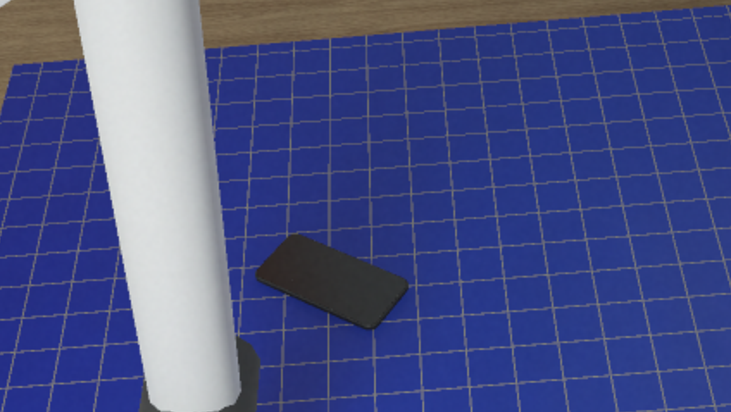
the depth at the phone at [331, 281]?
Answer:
~143 cm
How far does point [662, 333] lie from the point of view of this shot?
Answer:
~134 cm
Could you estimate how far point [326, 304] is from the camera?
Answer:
~140 cm
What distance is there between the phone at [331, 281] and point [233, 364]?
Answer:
~40 cm
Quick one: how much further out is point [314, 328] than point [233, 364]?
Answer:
~36 cm
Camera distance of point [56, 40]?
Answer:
~284 cm
